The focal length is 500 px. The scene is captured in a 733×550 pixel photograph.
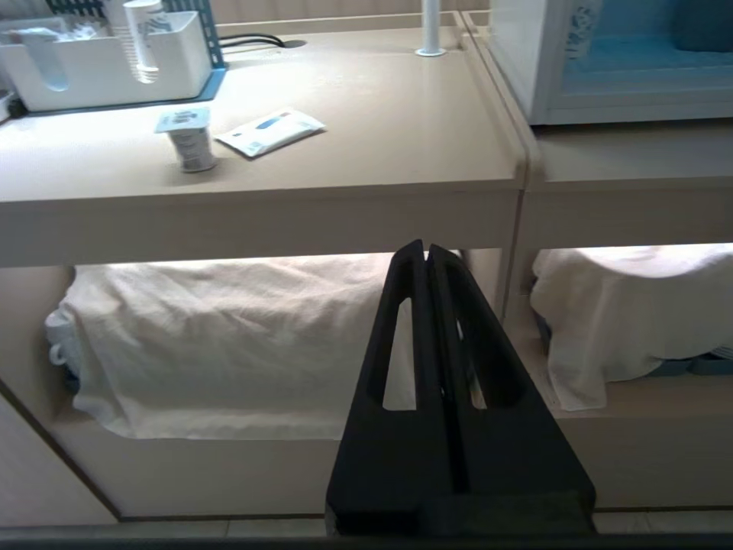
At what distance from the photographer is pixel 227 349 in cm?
91.2

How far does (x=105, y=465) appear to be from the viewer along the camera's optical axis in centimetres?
101.6

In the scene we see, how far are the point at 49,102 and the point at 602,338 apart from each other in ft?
3.28

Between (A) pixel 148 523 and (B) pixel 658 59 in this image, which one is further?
(A) pixel 148 523

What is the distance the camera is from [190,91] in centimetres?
81.4

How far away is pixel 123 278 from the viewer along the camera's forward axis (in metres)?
0.94

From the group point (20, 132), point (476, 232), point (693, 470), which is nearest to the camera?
point (476, 232)

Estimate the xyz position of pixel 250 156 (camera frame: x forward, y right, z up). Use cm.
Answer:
(64.3, -14.7, 15.1)

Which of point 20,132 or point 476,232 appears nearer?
point 476,232

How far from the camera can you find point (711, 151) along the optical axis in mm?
585

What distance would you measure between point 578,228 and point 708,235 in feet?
0.55

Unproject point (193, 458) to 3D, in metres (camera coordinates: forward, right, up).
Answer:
(0.988, -0.342, -0.364)

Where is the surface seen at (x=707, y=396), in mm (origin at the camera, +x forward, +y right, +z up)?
(891, 632, -224)

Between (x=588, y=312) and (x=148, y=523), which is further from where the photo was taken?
(x=148, y=523)

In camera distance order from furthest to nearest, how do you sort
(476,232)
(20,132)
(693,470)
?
(693,470), (20,132), (476,232)

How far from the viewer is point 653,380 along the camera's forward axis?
0.92 metres

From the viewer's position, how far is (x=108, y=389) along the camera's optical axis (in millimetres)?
953

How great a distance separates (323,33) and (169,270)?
1.983ft

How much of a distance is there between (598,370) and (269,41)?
0.92 m

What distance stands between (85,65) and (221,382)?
0.57 m

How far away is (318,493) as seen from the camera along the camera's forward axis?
1078 millimetres

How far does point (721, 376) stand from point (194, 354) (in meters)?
0.99

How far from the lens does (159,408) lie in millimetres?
947
